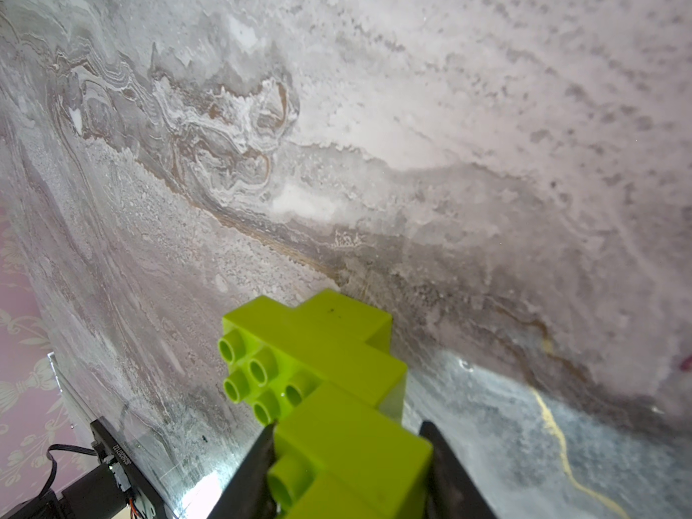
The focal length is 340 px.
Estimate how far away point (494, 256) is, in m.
0.096
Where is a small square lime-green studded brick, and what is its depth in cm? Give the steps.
Location: (336, 437)
Opposite edges: (274, 439), (427, 470)
Size in pixels = sqrt((427 - 274)**2 + (470 - 439)**2) = 156 px
Actual size ~ 3.5 cm
Distance = focal length * actual size / size in pixels = 340 * 3.5 / 156 = 7.6 cm
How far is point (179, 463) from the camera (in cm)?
32.6
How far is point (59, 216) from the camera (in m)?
0.344
